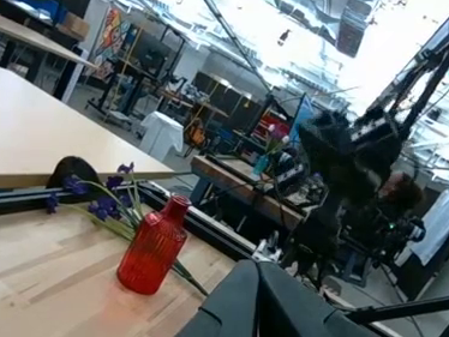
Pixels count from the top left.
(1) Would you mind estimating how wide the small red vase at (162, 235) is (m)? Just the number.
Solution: 0.057
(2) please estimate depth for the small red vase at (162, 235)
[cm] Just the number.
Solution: 48.6
